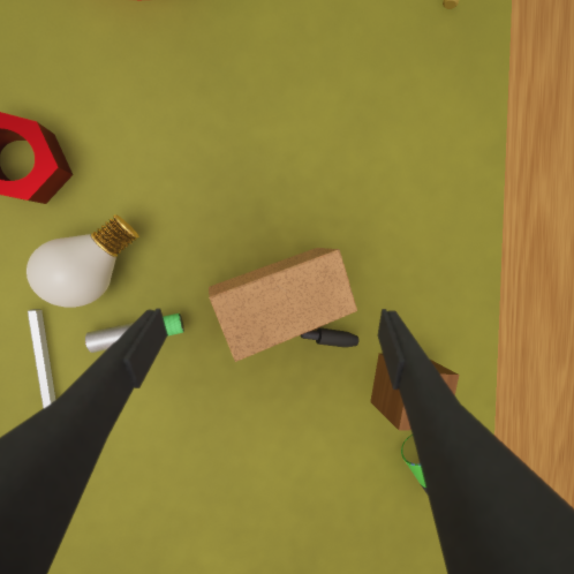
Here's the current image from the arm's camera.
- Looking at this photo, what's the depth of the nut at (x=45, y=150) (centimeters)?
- 14.2 centimeters
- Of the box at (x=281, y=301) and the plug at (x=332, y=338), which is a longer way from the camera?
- The plug
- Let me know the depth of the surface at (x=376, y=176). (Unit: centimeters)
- 19.5 centimeters
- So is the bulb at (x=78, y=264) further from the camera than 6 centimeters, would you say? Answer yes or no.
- Yes
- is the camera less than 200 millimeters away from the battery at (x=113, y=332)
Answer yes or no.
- Yes
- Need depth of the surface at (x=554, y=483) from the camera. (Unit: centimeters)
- 27.3 centimeters
